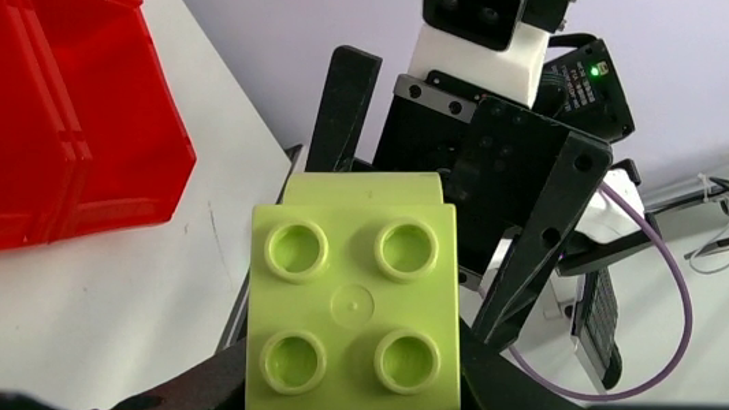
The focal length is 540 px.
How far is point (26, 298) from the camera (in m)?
0.356
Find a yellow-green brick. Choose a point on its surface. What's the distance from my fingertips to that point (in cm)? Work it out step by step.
Where the fingertips would meet: at (370, 303), depth: about 14.9 cm
Yellow-green brick: at (353, 390), depth: about 8.3 cm
Forward = object depth - fingertip depth = 8.3 - 14.9 = -6.6 cm
Right of the fingertips: about 0.0 cm
Down from the fingertips: about 0.6 cm
Total distance = sqrt(forward^2 + right^2 + down^2) = sqrt((-6.6)^2 + 0.0^2 + 0.6^2) = 6.6 cm
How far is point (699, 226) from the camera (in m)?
0.868
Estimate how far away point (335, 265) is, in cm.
8.5
